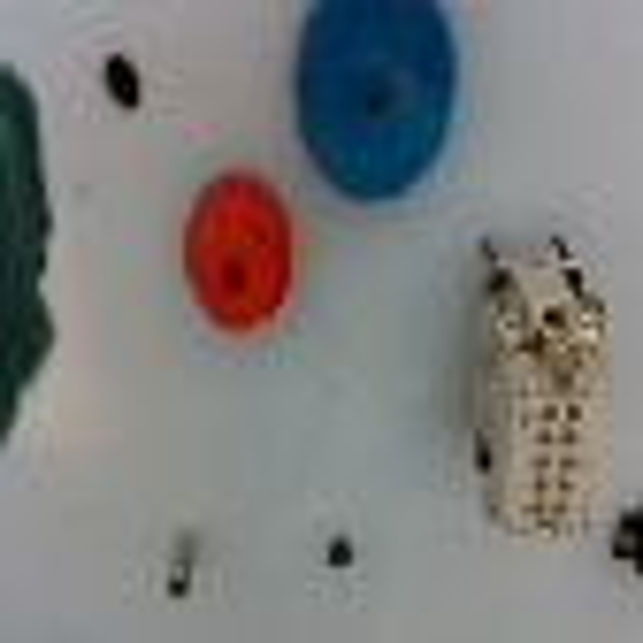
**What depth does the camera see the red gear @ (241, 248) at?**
32.1 centimeters, roughly.

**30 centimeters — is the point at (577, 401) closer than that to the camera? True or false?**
true

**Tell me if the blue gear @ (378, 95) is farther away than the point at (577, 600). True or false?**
false

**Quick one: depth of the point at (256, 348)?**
Its depth is about 36.0 centimeters.

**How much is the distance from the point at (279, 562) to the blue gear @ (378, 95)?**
Looks like 33.0 centimeters.

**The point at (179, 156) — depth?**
33.4 centimeters from the camera.

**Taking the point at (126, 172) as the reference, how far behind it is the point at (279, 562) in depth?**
It's 7.1 centimeters farther away.

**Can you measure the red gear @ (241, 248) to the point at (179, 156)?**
~7.3 centimeters

